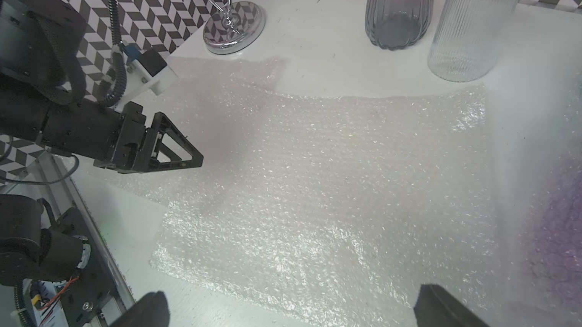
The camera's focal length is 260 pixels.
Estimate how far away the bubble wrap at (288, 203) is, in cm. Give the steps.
Real span ≈ 51.0 cm
Endpoints: (124, 187), (493, 225)
Span in the image = sqrt((493 - 124)^2 + (225 - 187)^2) = 371 px
Depth = focal length * real span / span in the image = 260 * 51.0 / 371 = 35.7 cm
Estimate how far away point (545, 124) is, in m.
0.308
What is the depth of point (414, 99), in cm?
37.2
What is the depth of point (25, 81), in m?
0.193
